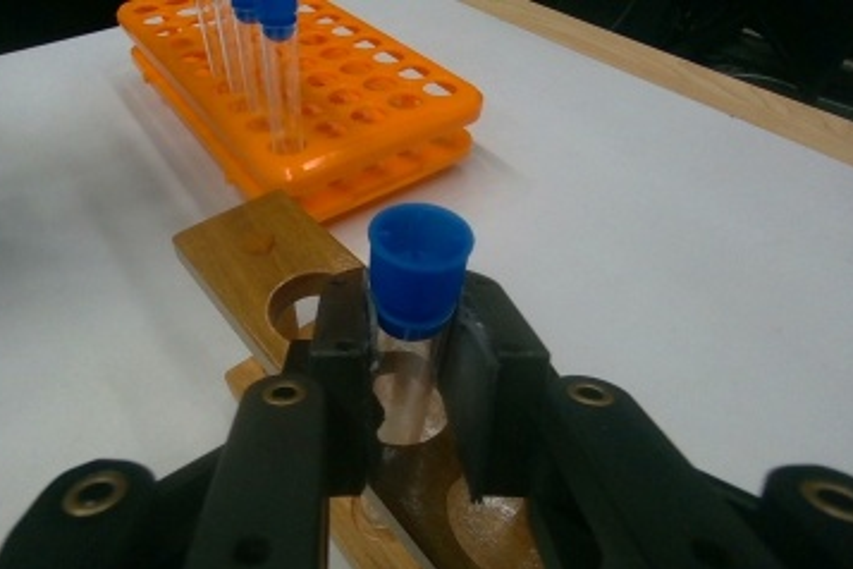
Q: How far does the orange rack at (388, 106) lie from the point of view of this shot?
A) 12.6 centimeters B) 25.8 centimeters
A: B) 25.8 centimeters
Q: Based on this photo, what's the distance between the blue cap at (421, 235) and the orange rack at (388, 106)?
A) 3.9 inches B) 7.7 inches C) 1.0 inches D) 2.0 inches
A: B) 7.7 inches
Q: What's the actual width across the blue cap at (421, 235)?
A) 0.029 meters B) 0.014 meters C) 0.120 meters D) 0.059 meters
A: B) 0.014 meters
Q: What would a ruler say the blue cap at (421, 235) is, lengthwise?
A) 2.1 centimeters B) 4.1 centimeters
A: A) 2.1 centimeters
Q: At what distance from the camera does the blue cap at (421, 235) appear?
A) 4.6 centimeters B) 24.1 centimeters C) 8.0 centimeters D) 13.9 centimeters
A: C) 8.0 centimeters
